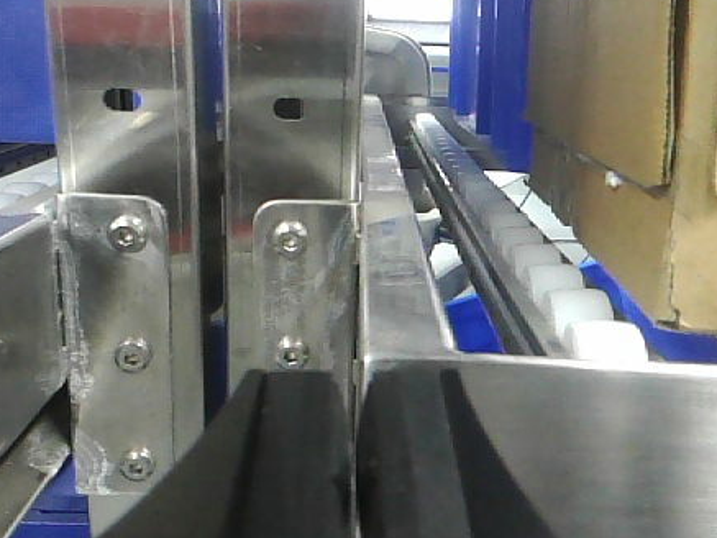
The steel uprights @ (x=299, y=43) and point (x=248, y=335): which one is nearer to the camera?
The steel uprights @ (x=299, y=43).

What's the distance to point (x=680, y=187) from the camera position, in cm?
27.3 cm.

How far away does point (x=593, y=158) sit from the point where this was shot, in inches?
14.9 in.

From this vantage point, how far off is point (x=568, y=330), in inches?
11.7 in.

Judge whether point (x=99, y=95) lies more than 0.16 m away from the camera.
Yep.

